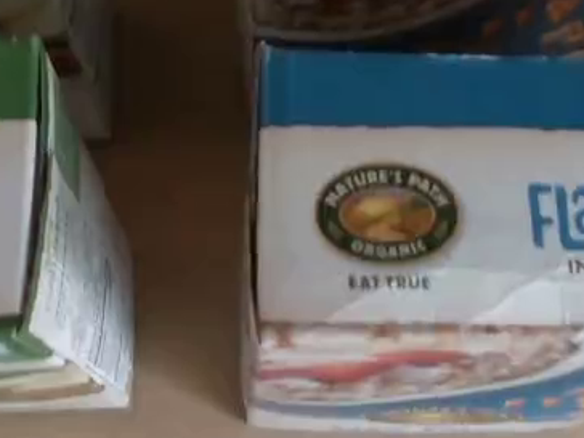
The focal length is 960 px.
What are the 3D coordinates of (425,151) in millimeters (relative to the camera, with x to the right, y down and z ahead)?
(28, -14, 203)

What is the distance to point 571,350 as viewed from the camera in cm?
21.6

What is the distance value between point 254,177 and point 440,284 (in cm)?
4.5

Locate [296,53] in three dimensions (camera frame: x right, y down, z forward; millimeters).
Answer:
(1, -36, 209)

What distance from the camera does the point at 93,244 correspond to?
0.874 feet

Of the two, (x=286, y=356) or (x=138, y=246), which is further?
(x=138, y=246)

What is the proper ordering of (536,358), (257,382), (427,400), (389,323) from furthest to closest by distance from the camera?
(427,400), (257,382), (536,358), (389,323)

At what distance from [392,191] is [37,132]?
0.07 metres

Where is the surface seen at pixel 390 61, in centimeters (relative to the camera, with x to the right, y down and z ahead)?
(2.1, -3.4, 20.9)

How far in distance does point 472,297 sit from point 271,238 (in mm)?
42

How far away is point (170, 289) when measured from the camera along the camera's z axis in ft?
1.31

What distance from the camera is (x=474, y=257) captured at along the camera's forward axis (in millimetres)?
196

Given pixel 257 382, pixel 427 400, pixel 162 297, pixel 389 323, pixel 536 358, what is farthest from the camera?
pixel 162 297

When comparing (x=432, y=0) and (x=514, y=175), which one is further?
(x=432, y=0)

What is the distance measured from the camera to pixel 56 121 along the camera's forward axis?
0.22 m

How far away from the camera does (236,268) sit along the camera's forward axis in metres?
0.40

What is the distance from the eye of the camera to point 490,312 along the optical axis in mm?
194

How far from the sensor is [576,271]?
195 millimetres

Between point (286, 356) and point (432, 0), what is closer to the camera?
point (286, 356)

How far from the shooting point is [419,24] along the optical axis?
11.93 inches

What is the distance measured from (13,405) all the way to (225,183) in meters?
0.13

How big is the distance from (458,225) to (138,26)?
26.6 centimetres
